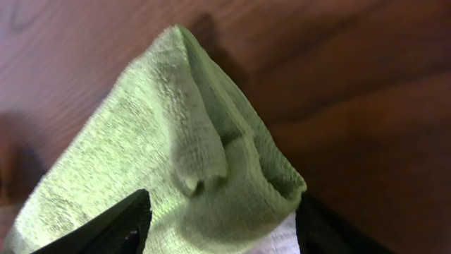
### Along the gripper's pointing direction, how far is the fingertip plane from the green cloth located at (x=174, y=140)?
2cm

### Compute the up-down displacement of the green cloth from the gripper's pointing axis in the gripper's frame.
up by 2cm

### Does the green cloth sit on the left-hand side of the gripper in this picture? Answer yes or no.
yes

